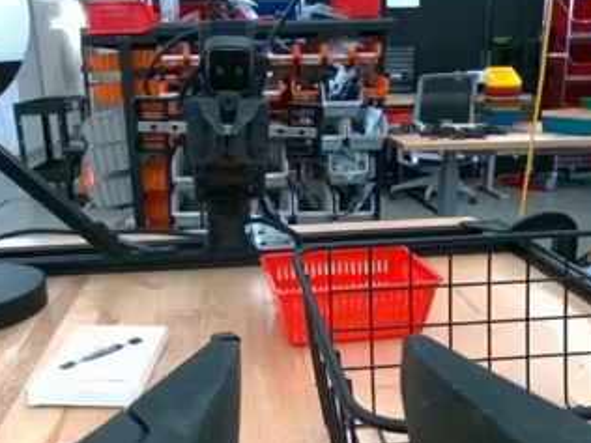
What's farther from the viewpoint: the spot at (68, 70) or the spot at (578, 113)?
The spot at (68, 70)
What's farther from the viewpoint: the spot at (14, 4) or the spot at (292, 146)?
The spot at (292, 146)
Can you tell how far the spot at (161, 90) is from the camera in m? Roughly is fine.
Around 2.6m
Checking: how far is the spot at (341, 171) from my camera right now in m? Roughly is fine.
Around 2.4m
Depth reading at the spot at (352, 199) in m? Roughly is fine.
Around 2.6m
For the log: distance between the spot at (14, 4) and the spot at (292, 146) in m? Roughly is fine.
Around 1.9m
